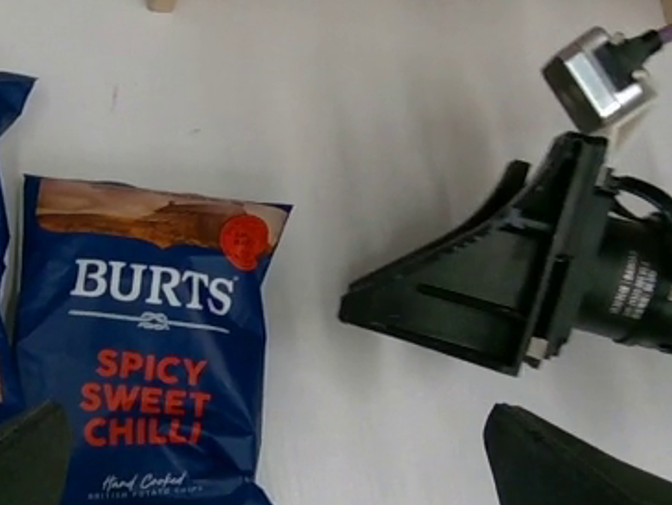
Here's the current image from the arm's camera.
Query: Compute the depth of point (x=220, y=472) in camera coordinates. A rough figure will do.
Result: The camera is 13 in from point (x=220, y=472).
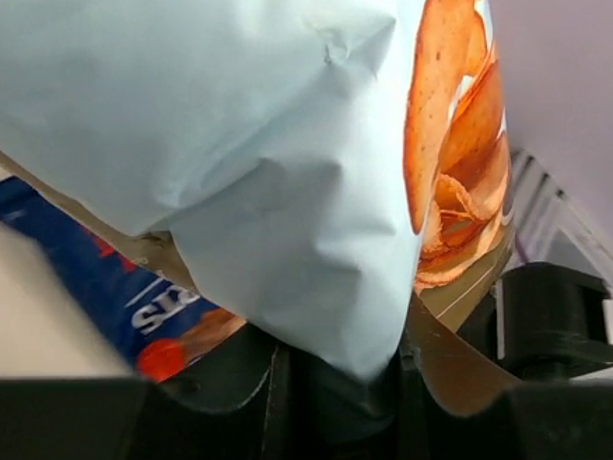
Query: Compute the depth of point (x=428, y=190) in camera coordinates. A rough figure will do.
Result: The camera is 4 in from point (x=428, y=190).
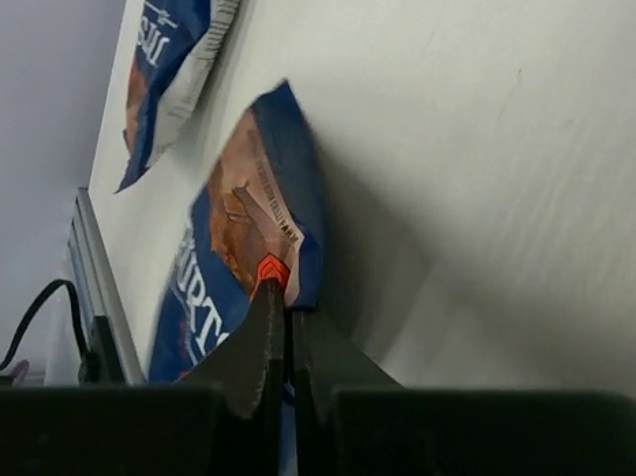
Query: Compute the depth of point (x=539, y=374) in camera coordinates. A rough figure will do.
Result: The camera is 5 in from point (x=539, y=374).
